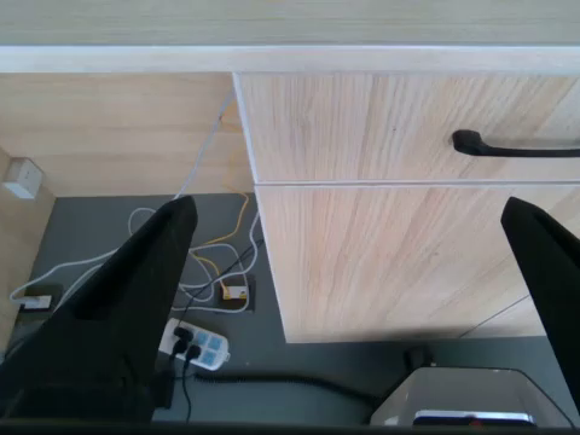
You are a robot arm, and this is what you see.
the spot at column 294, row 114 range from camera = 283 mm
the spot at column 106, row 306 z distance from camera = 89 mm
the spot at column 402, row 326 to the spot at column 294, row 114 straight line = 709 mm
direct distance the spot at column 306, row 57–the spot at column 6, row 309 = 1110 mm
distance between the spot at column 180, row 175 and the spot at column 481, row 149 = 935 mm
